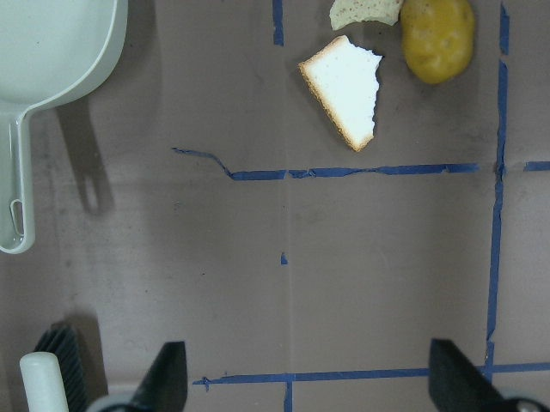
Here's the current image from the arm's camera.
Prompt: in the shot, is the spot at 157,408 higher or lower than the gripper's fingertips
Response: In the shot, the spot at 157,408 appears lower than the gripper's fingertips.

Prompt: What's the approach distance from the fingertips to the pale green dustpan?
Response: Approx. 10.8 in.

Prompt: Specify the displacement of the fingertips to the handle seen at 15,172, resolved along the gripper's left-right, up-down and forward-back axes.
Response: Travel 9.8 in left, 2.6 in up and 8.2 in forward.

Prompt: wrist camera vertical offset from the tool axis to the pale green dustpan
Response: Just 7.7 in up.

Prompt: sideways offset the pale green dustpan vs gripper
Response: Best guess: 9.3 in left.

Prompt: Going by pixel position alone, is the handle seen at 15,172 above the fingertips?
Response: Yes.

